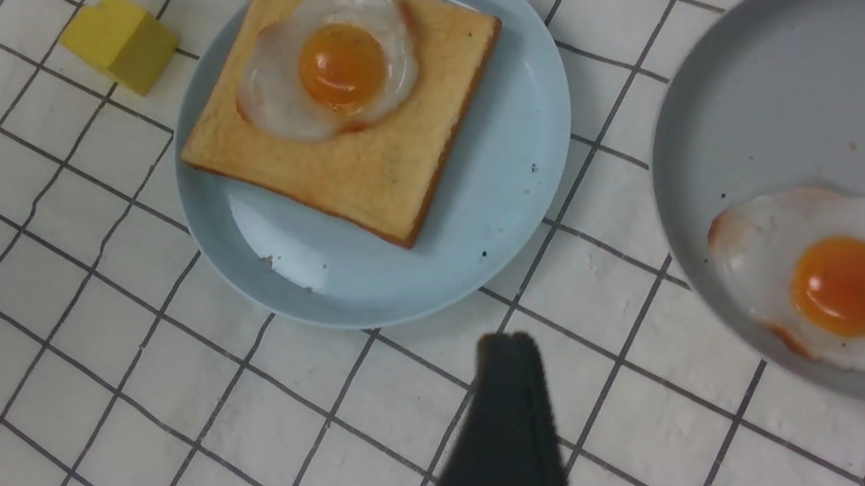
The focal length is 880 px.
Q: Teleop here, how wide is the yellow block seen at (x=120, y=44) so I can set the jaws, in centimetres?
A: 5.0 centimetres
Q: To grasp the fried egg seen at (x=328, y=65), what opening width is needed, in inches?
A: 3.4 inches
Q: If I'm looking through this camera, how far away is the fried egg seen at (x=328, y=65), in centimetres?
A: 40.4 centimetres
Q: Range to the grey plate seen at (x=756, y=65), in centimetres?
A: 38.6 centimetres
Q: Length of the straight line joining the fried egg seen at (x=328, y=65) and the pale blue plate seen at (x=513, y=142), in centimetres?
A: 9.2 centimetres
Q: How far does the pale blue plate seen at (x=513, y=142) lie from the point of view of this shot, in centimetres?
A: 40.6 centimetres
